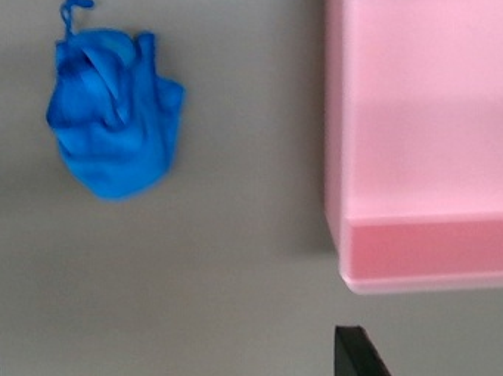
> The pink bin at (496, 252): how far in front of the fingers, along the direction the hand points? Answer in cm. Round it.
Looks like 31 centimeters.
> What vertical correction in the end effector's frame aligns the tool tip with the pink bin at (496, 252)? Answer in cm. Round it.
It's 8 centimeters down.
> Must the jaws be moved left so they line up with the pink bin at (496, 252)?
Nope
